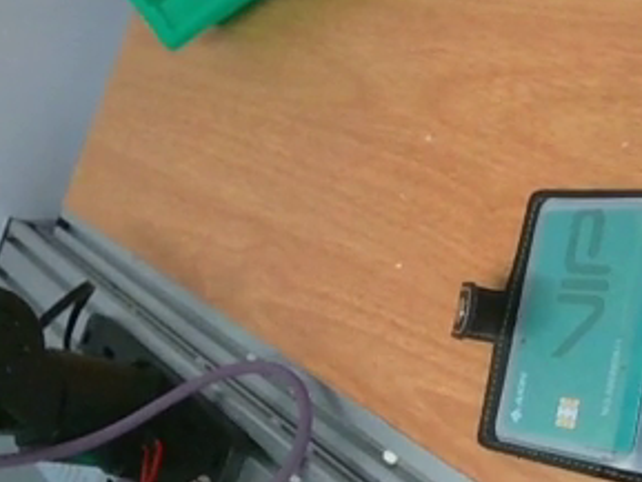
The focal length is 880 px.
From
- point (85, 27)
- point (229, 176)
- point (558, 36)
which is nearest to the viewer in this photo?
point (558, 36)

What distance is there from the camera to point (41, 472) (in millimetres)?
610

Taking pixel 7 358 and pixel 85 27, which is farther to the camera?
pixel 85 27

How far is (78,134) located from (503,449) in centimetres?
55.7

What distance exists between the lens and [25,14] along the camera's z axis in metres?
0.726

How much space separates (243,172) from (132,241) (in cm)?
12.2

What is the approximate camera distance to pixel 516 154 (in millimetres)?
365

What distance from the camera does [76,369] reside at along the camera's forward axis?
463 millimetres

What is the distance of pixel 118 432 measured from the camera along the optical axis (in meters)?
0.462

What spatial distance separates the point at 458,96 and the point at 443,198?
0.159 feet

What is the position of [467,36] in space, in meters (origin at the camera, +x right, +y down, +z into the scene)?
(0.068, -0.093, 0.406)

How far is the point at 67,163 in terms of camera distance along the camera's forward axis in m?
0.781

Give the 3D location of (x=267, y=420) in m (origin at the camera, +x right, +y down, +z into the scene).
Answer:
(-0.027, 0.093, 0.445)

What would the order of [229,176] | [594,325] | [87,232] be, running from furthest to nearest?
[87,232] > [229,176] > [594,325]

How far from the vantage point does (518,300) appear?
0.336m

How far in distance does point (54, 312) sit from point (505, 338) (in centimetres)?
34.6

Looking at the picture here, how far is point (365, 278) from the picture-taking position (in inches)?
16.33

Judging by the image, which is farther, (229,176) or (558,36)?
(229,176)

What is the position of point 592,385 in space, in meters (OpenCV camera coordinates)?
(0.095, 0.050, 0.297)

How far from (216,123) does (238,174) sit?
0.170 feet

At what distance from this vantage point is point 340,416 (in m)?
0.406

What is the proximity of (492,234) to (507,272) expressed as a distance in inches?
0.79

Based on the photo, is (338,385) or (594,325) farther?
(338,385)
